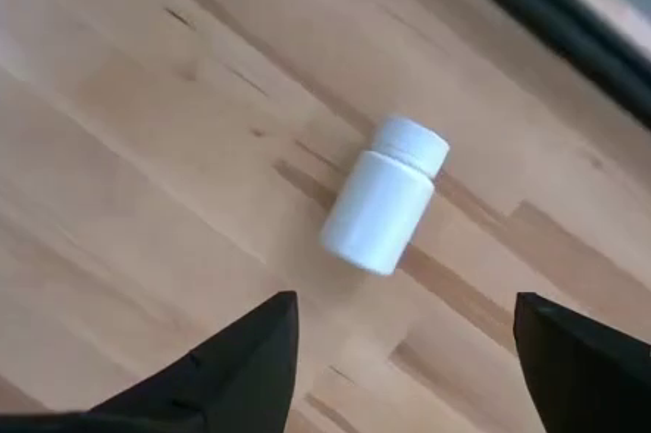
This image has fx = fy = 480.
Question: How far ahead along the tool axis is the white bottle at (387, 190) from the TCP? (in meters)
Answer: 0.113

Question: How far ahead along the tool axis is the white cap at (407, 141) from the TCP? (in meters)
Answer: 0.121

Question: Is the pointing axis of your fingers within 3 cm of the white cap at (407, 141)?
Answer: Yep.

